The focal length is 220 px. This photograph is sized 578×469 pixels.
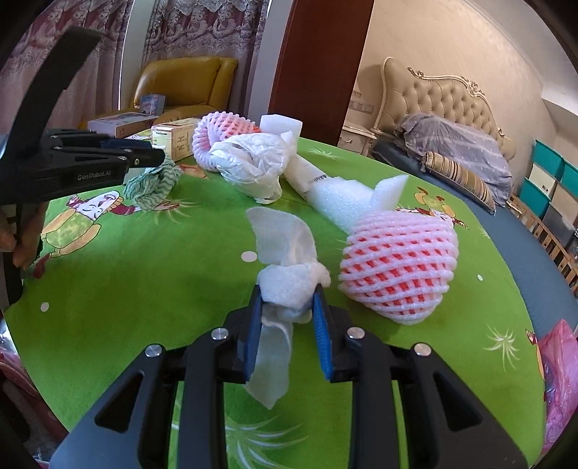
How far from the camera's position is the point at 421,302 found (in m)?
0.108

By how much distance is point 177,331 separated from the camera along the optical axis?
0.369 ft

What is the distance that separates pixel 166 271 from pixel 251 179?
0.364 ft

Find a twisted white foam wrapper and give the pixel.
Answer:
[289, 285]

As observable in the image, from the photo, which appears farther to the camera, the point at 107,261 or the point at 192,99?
the point at 192,99

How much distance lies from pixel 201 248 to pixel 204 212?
0.050 metres

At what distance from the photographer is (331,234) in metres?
0.212

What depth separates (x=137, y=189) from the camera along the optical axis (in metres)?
0.180

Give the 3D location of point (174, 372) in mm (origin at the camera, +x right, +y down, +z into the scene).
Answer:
(-40, 48, 61)

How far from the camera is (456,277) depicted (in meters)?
0.196

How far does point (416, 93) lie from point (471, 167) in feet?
2.604

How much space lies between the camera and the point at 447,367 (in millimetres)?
53

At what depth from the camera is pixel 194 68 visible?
1135 mm

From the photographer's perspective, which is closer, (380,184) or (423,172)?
(380,184)

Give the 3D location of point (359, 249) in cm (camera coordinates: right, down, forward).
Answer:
(4.2, 0.7, 12.8)

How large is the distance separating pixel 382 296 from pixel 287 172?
19.2cm

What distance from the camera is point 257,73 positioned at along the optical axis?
4.007 feet

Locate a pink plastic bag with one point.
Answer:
[560, 368]

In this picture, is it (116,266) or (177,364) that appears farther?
(116,266)
